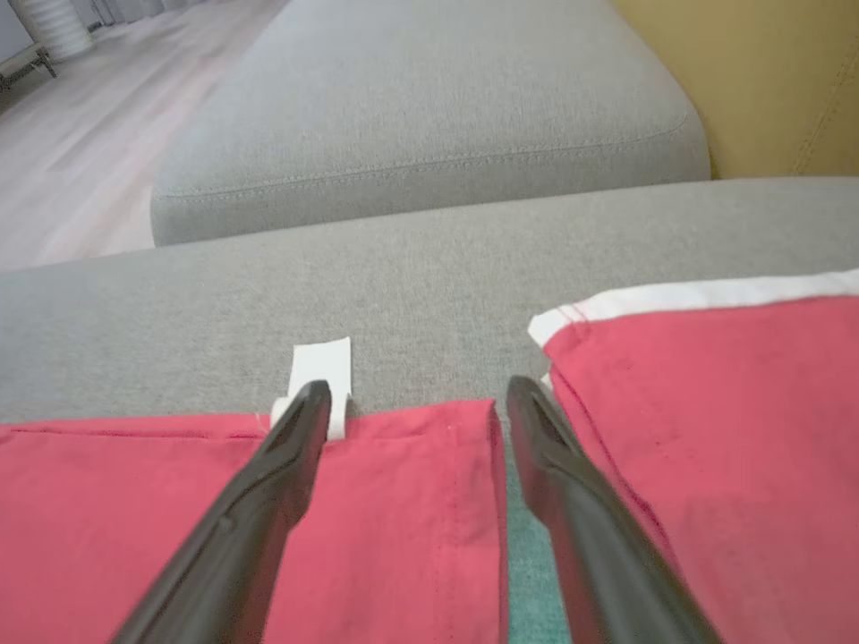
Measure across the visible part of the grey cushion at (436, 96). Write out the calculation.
True size: about 49.6 cm
Endpoints: (186, 127), (665, 69)
Apparent size = sqrt((665 - 186)^2 + (127 - 69)^2) = 482 px
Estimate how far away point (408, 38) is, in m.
0.48
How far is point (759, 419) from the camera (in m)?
0.11
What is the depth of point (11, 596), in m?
0.13
